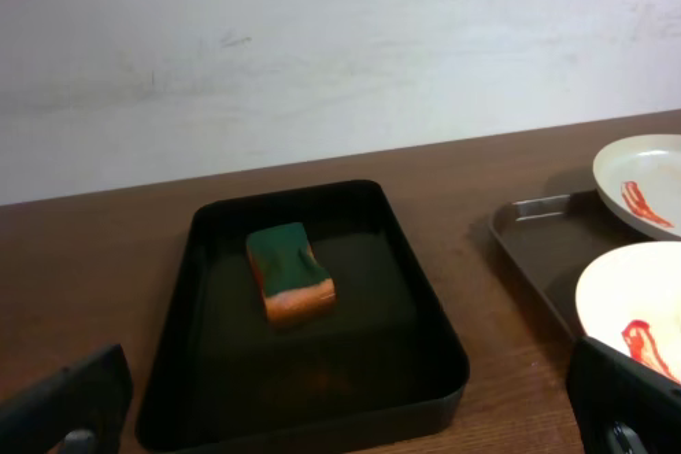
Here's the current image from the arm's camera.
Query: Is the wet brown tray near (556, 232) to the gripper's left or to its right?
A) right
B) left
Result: A)
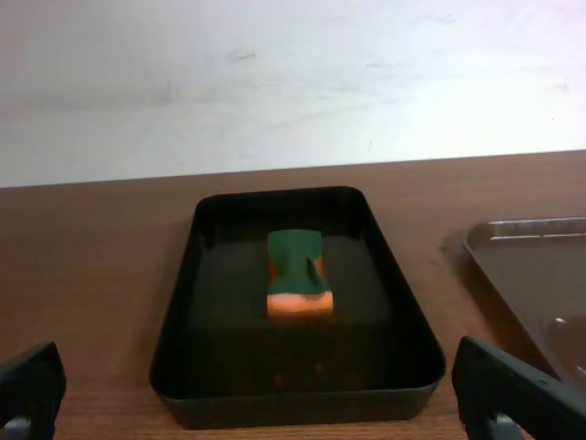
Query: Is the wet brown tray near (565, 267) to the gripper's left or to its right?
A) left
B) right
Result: B)
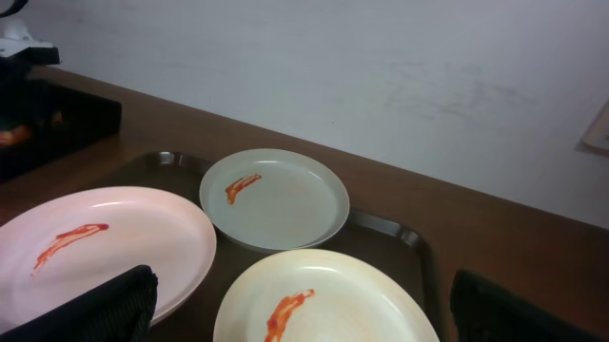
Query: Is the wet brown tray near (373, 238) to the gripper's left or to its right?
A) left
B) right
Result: B)
